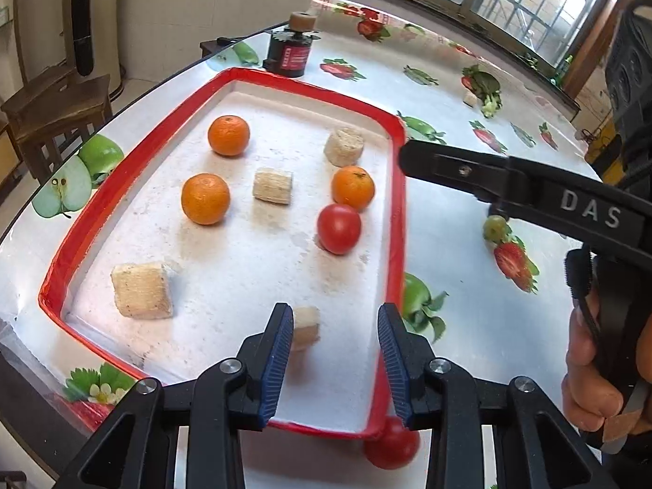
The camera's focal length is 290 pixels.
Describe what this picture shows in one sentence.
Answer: A black gripper is held over a white tray with a red rim, which holds small orange fruits, a red tomato and several pale, chunky pieces, on a table covered with a fruit-and-vegetable print.
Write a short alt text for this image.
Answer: A black gripper reaching over a red-rimmed white tray of small fruits and pale chunks on a patterned tabletop.
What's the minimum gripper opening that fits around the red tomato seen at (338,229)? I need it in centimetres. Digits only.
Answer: 3
